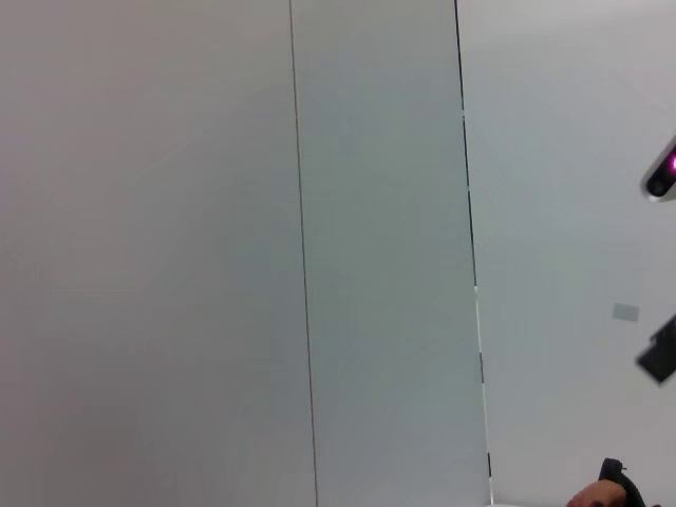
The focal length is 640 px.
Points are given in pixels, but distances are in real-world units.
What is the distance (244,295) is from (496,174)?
502 millimetres

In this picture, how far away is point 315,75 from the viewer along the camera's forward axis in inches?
26.77

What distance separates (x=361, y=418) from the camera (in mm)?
696

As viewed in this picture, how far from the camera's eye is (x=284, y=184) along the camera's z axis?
0.626 m

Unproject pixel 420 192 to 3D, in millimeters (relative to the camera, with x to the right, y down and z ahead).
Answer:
(117, -83, 837)

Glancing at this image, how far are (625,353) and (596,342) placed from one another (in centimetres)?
3.7

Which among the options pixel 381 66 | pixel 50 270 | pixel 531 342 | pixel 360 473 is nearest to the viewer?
pixel 50 270

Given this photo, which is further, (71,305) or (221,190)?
(221,190)

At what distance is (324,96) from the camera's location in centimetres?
68.9

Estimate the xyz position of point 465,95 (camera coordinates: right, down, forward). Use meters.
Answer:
(0.199, -0.239, 0.960)

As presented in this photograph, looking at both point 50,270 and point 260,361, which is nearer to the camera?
point 50,270

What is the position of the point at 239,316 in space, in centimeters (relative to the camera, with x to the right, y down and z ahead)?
(-8.0, 5.3, 56.3)

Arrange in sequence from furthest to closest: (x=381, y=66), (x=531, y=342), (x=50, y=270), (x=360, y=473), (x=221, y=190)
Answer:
(x=531, y=342)
(x=381, y=66)
(x=360, y=473)
(x=221, y=190)
(x=50, y=270)

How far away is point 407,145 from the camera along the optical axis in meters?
0.820

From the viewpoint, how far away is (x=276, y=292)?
1.979 ft

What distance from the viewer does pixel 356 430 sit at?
2.249 ft

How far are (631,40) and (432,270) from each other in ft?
1.276

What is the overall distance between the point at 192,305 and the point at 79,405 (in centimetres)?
11.8

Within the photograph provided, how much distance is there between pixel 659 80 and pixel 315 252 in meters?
0.506

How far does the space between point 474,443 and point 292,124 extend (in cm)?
52.7

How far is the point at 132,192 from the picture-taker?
48.7 cm

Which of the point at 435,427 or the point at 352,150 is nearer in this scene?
the point at 352,150

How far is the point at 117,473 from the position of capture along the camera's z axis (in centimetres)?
45.8
